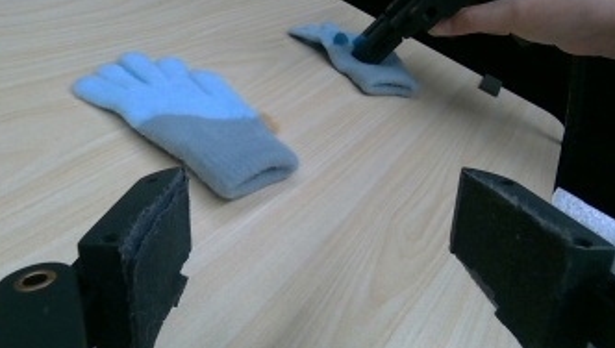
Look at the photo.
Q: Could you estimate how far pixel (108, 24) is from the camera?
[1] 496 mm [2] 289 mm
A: [2]
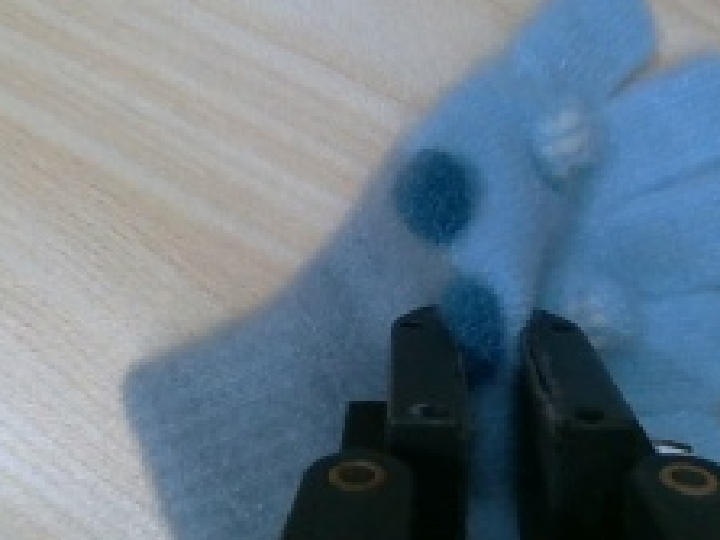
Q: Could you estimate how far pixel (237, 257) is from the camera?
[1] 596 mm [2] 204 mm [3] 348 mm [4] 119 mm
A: [4]
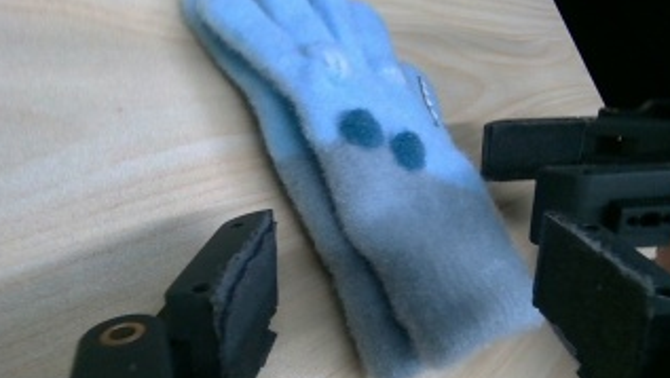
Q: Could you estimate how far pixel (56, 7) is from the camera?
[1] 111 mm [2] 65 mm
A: [1]
